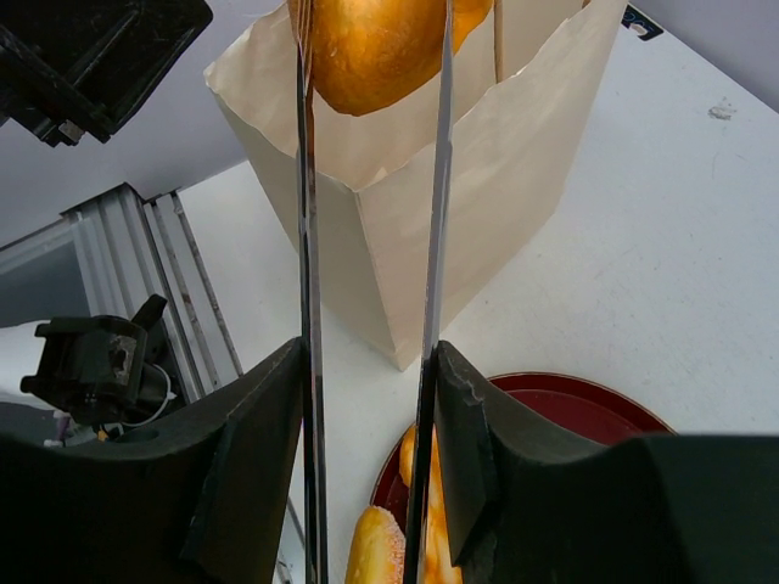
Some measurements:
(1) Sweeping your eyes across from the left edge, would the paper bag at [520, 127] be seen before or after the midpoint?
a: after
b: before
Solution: a
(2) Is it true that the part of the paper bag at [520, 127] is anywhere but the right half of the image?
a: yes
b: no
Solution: b
